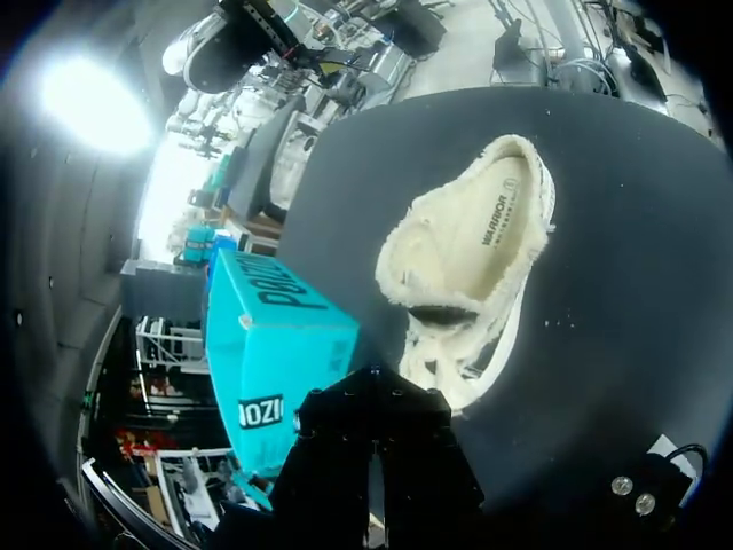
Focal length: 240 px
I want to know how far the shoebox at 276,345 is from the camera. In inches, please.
The shoebox at 276,345 sits about 9.9 inches away.
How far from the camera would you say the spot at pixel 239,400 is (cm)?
The spot at pixel 239,400 sits about 23.5 centimetres away.
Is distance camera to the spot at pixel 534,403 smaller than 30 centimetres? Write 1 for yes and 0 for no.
1
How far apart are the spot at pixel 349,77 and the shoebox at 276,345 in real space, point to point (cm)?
~230.7 centimetres
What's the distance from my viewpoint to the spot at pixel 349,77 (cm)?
156.6 centimetres, roughly.
